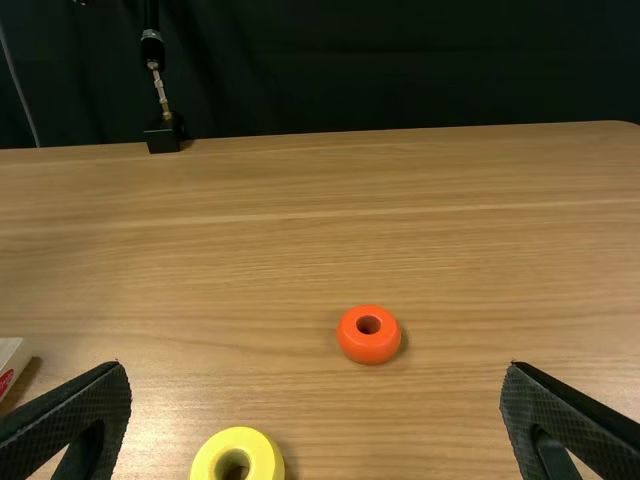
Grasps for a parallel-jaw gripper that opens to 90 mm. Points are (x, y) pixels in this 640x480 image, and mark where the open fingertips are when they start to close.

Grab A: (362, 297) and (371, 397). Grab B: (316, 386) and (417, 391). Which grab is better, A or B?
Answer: A

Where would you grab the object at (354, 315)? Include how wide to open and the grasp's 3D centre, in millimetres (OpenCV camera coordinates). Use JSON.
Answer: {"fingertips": [[324, 337], [414, 344]], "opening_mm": 63, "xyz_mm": [39, 70, 274]}

